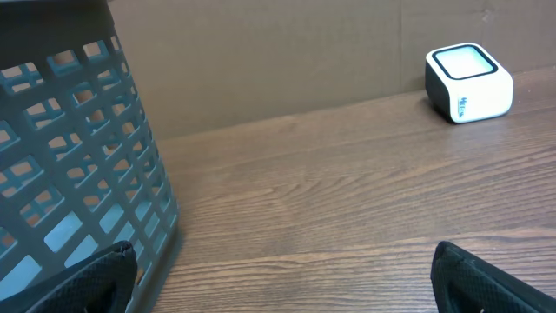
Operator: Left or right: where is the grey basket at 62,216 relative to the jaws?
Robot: left
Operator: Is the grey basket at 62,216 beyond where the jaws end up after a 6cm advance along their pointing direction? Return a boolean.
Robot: true
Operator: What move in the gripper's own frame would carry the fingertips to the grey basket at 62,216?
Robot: left by 15.1cm, down by 5.0cm, forward by 8.6cm
